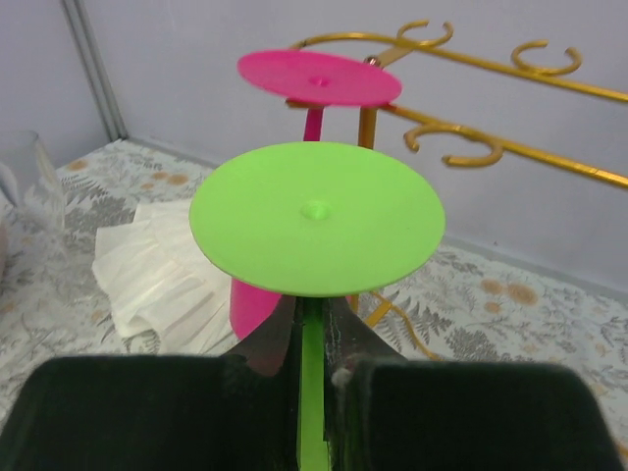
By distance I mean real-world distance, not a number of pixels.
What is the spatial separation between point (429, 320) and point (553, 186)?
253 mm

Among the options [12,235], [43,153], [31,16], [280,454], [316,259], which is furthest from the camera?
[31,16]

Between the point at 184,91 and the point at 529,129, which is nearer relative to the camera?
the point at 529,129

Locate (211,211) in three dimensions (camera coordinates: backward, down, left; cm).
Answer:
(-10.9, -0.8, 3.0)

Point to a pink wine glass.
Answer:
(319,78)

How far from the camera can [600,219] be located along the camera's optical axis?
1.700 ft

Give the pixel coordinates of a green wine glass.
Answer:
[315,217]

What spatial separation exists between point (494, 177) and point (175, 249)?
1.502 ft

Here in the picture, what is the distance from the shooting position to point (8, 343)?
0.445 meters

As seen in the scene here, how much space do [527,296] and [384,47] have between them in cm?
39.1

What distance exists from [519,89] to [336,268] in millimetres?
486

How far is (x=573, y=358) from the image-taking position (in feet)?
1.489

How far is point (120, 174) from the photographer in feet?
2.405

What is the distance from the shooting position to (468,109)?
0.510m

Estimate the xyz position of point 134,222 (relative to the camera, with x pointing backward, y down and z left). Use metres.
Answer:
(-0.611, -0.028, 0.292)

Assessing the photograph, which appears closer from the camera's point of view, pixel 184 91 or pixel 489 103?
pixel 489 103

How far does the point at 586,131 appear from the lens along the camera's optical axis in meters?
0.464

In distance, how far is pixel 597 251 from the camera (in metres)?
0.547

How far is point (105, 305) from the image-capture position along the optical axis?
492 mm
